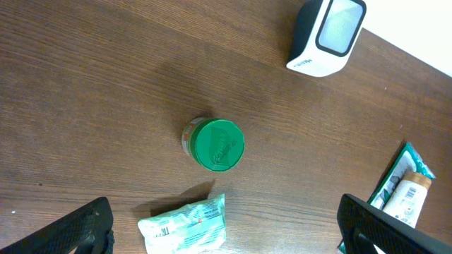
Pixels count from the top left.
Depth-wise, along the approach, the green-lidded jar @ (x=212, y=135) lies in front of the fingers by 17.3cm.
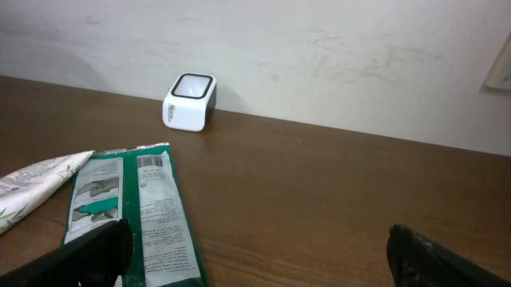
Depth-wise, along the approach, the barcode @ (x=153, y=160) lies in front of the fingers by 29.2cm.
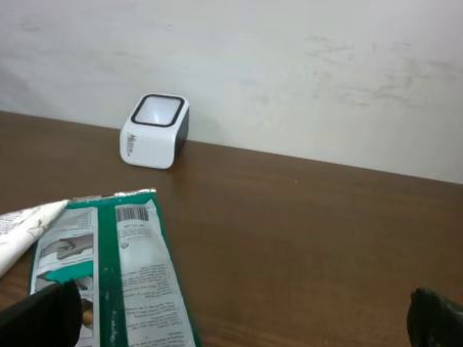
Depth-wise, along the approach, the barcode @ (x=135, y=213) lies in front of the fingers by 27.7cm.
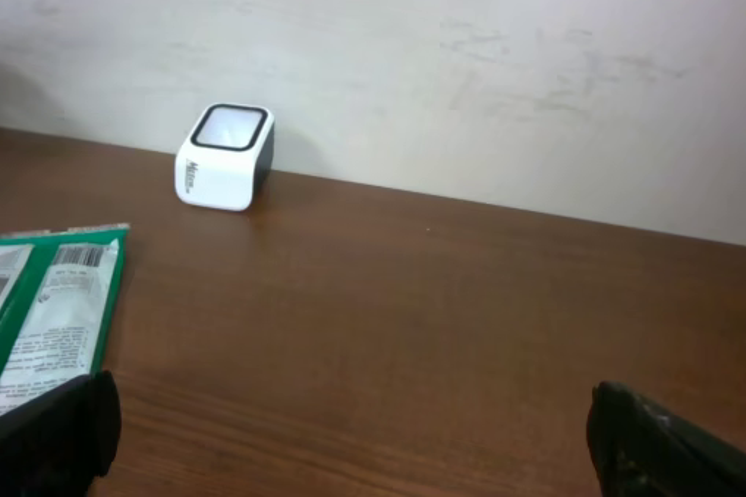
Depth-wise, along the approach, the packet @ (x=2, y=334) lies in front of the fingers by 18.5cm.
